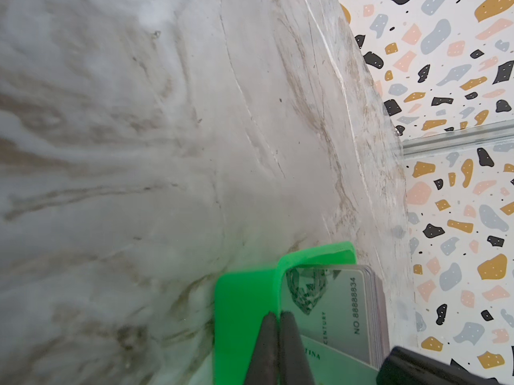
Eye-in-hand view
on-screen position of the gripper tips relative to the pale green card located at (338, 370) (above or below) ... above
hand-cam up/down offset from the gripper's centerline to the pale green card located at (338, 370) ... 1.5 inches down
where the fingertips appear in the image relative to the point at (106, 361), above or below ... above
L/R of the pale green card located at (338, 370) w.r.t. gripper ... right
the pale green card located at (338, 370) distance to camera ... 4.7 inches
